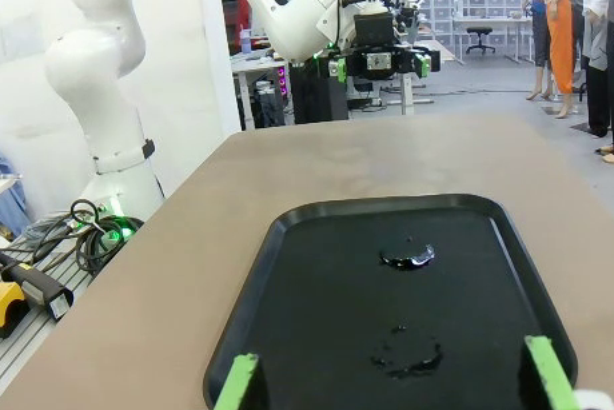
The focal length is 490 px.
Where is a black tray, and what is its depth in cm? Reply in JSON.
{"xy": [374, 349], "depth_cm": 34.5}
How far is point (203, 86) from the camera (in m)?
1.874
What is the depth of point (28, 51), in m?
1.867
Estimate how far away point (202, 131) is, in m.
1.951
